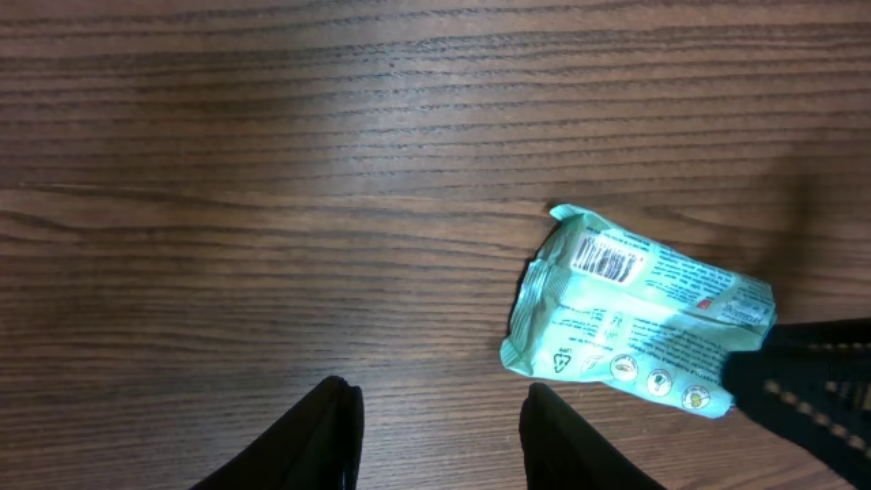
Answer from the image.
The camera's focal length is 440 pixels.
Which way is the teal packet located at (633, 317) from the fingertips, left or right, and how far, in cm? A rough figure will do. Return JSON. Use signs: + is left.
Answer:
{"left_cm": -9}
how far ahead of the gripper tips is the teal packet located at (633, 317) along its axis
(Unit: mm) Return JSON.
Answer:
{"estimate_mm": 91}
